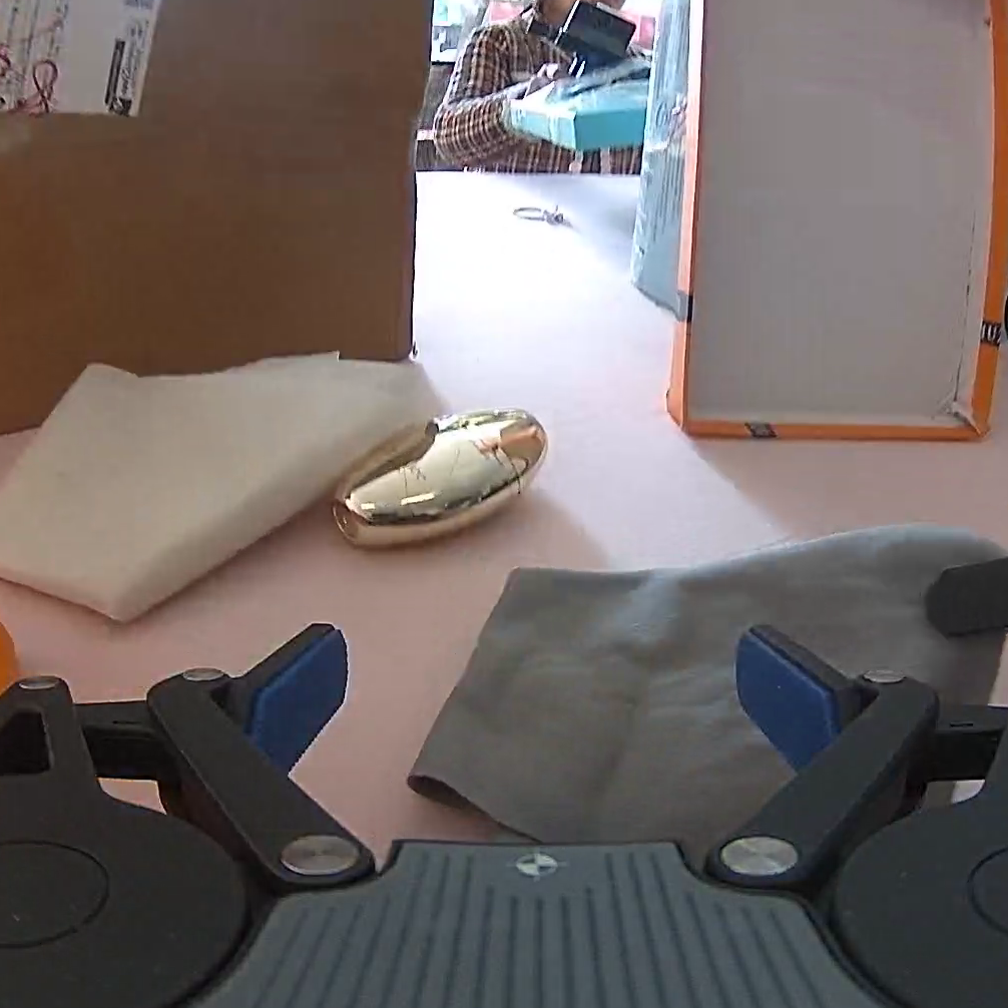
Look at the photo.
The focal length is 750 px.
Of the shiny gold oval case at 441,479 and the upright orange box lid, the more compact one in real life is the shiny gold oval case.
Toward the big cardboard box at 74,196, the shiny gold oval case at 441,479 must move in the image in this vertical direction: up.
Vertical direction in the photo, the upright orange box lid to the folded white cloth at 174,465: down.
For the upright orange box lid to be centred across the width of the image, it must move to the left.
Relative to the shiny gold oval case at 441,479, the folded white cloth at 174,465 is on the left in the image.
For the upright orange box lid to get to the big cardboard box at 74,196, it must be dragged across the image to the left.
